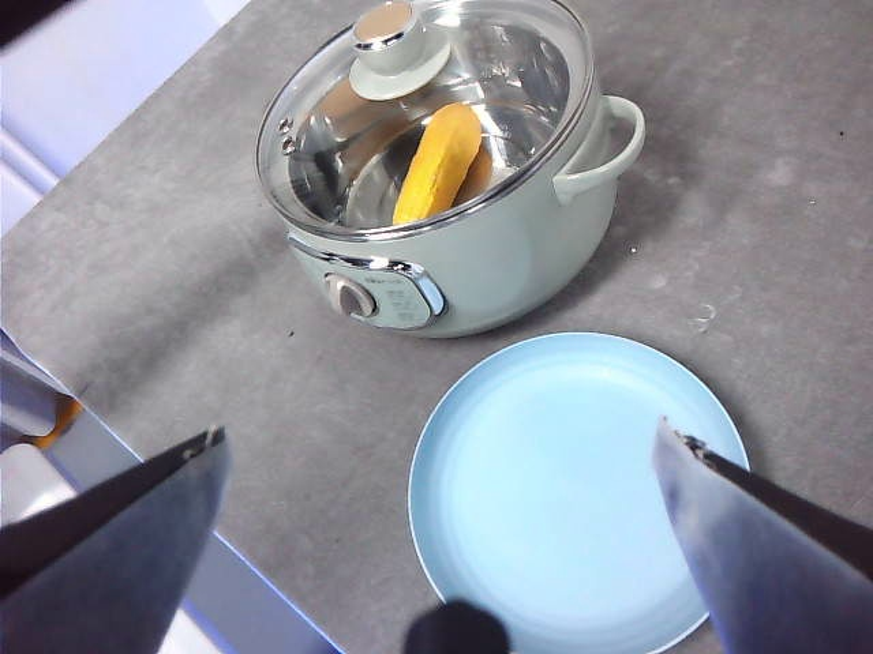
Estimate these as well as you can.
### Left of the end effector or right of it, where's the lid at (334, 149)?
left

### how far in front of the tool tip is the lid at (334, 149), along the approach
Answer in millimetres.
388 millimetres

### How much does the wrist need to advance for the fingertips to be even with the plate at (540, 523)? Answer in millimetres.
191 millimetres

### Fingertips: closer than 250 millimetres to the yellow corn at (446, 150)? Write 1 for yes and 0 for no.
0

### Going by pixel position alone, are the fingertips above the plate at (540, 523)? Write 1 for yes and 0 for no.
1

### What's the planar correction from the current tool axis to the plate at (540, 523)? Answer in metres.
right by 0.057 metres and down by 0.176 metres

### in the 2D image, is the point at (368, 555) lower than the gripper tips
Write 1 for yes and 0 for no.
1

